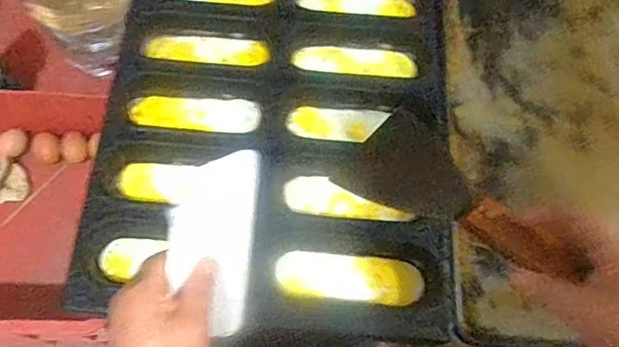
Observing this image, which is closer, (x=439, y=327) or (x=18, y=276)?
(x=439, y=327)

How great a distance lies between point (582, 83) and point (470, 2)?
184 millimetres

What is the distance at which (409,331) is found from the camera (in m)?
0.556

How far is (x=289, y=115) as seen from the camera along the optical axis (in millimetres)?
663

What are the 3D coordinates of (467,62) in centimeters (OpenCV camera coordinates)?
(21.1, -15.0, 73.8)

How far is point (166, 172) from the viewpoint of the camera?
2.034 ft

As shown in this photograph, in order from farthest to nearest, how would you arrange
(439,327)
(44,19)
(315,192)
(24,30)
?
(24,30) > (44,19) > (315,192) > (439,327)

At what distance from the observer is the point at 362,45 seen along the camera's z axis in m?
0.718

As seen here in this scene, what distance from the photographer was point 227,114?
663 millimetres

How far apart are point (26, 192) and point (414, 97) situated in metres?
0.597

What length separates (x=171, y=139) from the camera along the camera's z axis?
0.633 meters

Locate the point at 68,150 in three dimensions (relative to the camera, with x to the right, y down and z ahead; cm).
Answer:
(-37.8, -3.5, 80.3)

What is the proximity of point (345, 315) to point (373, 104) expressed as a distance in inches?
10.13

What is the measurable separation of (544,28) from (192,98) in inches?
19.12

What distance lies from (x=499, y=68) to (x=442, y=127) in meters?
0.161

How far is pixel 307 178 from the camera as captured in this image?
2.062ft

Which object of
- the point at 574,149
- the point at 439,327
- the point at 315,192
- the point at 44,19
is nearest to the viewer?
the point at 439,327

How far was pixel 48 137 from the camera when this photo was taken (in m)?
0.814

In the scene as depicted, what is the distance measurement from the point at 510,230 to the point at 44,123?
0.690 m

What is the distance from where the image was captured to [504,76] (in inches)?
28.98

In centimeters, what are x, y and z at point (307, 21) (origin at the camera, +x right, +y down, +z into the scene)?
(-0.5, -20.7, 72.5)

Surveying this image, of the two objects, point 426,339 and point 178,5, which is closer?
point 426,339

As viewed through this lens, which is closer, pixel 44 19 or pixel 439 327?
pixel 439 327
